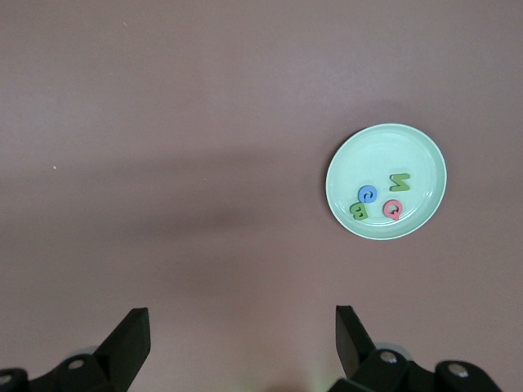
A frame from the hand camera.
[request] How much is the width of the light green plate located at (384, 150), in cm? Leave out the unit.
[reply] 20.2
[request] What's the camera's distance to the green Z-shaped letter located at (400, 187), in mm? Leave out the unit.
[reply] 546
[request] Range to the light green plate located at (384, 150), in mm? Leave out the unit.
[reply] 534
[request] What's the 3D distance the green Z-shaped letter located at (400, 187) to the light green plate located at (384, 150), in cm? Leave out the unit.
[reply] 7.1
